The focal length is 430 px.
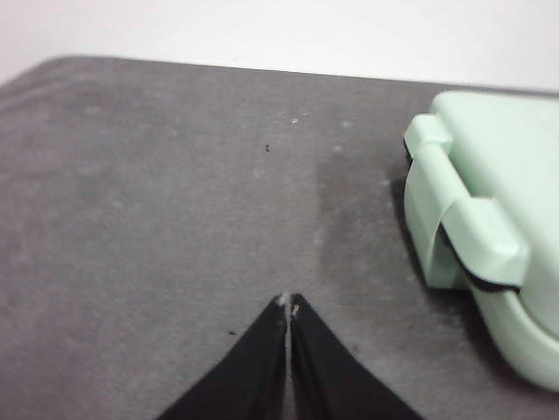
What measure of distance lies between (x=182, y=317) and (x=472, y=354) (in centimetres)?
17.3

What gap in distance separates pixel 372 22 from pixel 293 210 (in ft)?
1.37

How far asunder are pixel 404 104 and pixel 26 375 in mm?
531

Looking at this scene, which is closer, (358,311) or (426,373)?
(426,373)

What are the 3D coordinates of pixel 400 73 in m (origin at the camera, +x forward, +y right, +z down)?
(0.689, 0.192, -0.218)

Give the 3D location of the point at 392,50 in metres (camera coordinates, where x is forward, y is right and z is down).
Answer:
(0.670, 0.175, -0.247)

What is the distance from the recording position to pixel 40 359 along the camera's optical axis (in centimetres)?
23.6

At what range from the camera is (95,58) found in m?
0.67

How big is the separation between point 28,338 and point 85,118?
0.988 feet

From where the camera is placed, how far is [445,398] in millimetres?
233

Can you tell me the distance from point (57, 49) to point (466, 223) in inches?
26.70

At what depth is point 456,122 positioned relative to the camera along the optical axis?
0.32 metres

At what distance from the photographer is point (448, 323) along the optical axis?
0.27 metres

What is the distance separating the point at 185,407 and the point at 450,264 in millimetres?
237

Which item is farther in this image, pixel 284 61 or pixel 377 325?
pixel 284 61

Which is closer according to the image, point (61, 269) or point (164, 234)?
point (61, 269)

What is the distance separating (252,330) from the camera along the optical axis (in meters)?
0.10

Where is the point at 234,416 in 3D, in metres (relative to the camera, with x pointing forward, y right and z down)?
(0.070, -0.007, 0.033)

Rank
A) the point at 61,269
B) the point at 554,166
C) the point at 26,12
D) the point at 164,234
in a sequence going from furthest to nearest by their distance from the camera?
the point at 26,12 → the point at 164,234 → the point at 61,269 → the point at 554,166

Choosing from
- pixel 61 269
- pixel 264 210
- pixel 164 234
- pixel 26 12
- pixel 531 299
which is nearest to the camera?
pixel 531 299

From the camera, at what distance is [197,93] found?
576 mm

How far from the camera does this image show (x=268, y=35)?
0.66 m

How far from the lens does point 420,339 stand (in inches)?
10.36
